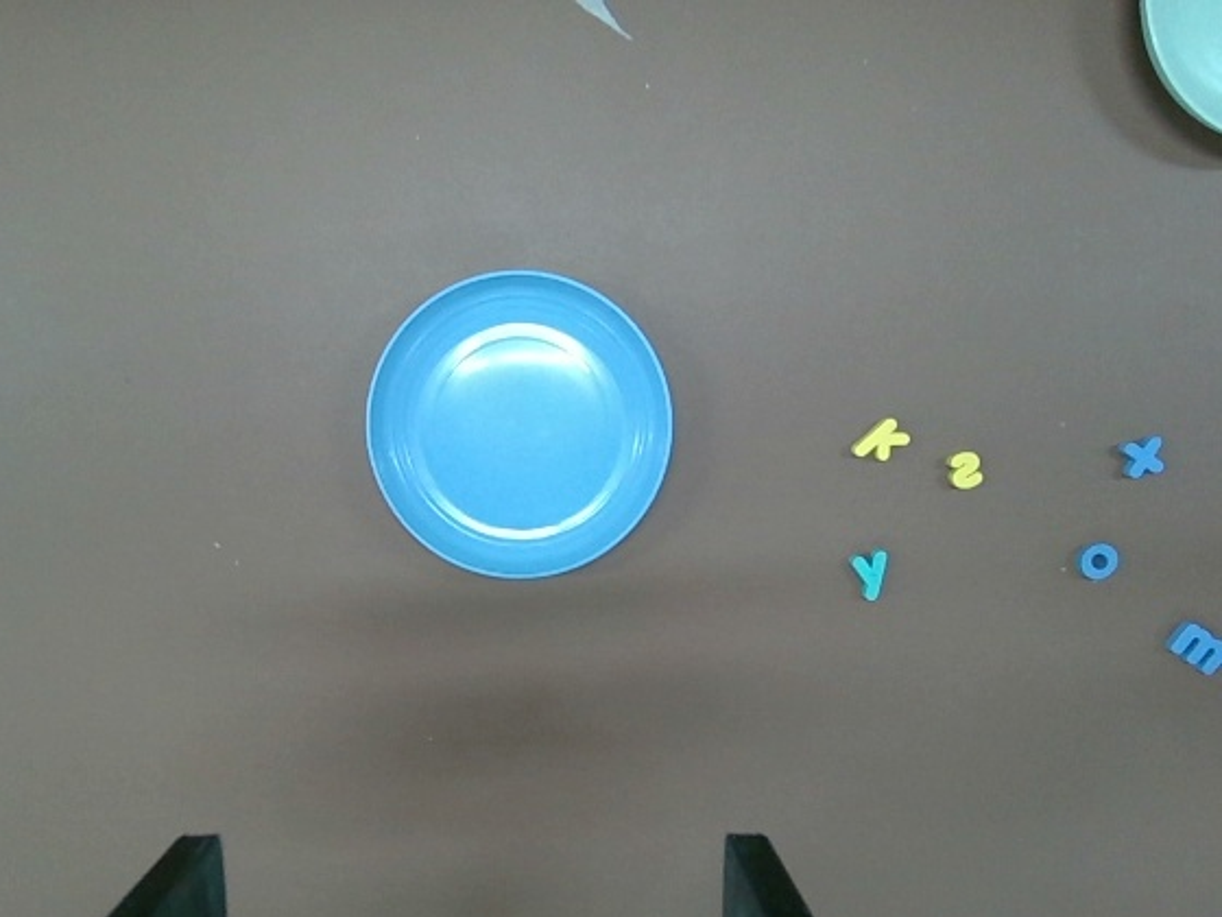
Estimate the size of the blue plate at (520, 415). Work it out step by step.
Actual span ~ 19.8 cm
Edges: (519, 271), (519, 577)
Span in pixels = 577 - 271 = 306 px
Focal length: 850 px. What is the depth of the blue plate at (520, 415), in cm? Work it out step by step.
Depth = focal length * actual span / span in pixels = 850 * 19.8 / 306 = 55.0 cm
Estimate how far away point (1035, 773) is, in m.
0.603
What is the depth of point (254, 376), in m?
0.567
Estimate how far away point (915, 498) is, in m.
0.574
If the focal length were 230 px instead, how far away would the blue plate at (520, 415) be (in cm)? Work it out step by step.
Depth = focal length * actual span / span in pixels = 230 * 19.8 / 306 = 14.9 cm
